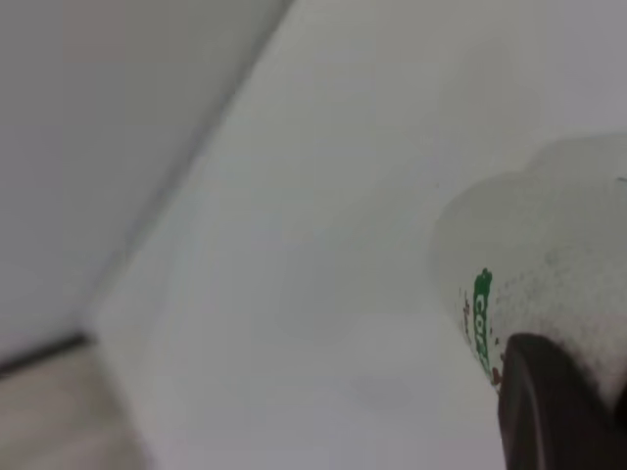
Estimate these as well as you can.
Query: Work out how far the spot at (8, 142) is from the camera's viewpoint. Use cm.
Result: That's 39.2 centimeters.
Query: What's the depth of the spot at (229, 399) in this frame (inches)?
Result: 21.1 inches, roughly.
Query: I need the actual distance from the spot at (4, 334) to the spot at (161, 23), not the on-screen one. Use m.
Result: About 0.407 meters apart.
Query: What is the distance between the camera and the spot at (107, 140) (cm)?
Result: It's roughly 44.0 centimeters from the lens.
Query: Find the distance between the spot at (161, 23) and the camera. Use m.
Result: About 0.373 meters.
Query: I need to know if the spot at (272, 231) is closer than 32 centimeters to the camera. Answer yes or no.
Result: no
